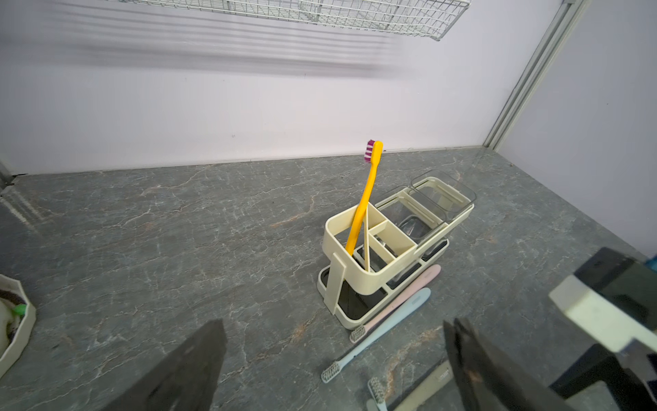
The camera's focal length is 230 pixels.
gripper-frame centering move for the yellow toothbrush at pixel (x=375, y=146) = Right 5 cm, then up 3 cm
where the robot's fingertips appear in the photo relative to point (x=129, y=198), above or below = Below
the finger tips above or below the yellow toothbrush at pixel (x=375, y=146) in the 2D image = Below
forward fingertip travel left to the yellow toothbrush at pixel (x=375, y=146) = 19 cm
